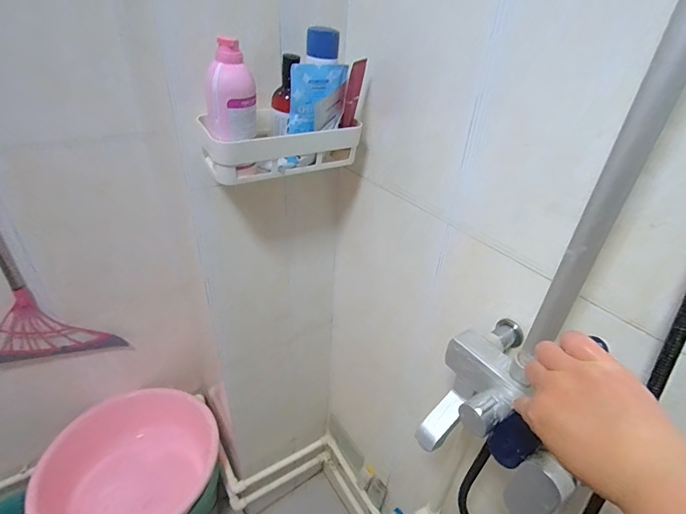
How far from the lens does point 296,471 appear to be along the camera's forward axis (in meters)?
1.32

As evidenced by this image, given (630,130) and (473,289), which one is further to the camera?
(473,289)

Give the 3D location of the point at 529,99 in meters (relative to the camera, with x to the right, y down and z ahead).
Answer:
(0.222, -0.188, 0.438)

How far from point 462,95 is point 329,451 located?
1302 mm

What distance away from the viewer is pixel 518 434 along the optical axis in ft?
1.28

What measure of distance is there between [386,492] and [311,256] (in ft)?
2.46

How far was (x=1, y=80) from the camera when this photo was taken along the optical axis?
83.9cm

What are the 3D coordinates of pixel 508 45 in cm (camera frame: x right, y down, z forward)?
(19.6, -25.1, 43.6)

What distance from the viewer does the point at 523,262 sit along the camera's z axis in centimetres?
50.1

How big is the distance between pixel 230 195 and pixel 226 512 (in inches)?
51.32

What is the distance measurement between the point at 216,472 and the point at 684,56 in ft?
4.55

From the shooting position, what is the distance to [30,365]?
1.01m

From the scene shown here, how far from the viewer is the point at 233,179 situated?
1.839 feet

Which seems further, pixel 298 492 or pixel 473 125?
pixel 298 492

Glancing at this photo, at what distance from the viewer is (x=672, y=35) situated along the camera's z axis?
0.811 ft

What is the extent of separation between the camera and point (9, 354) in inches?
37.60

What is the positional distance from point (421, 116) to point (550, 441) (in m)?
0.46

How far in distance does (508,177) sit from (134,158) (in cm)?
84.7

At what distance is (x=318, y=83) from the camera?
1.902 ft

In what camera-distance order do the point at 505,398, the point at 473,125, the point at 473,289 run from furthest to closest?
the point at 473,289
the point at 473,125
the point at 505,398

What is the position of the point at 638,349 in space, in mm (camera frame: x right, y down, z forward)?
(316, 99, 394)

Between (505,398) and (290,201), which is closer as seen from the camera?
(505,398)

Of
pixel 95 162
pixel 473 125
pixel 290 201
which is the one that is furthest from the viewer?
pixel 95 162
